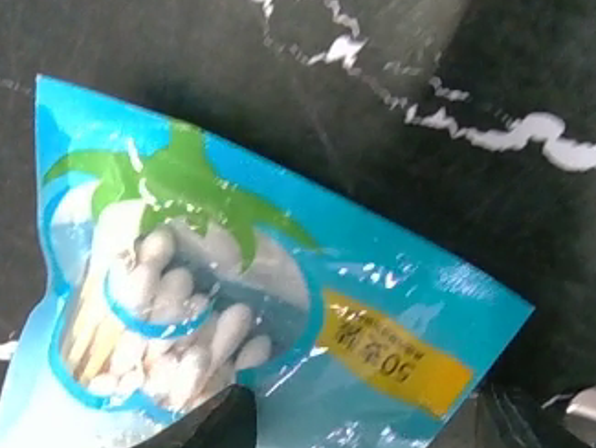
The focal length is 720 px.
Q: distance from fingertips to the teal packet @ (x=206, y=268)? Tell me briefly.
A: That's about 0.042 meters.
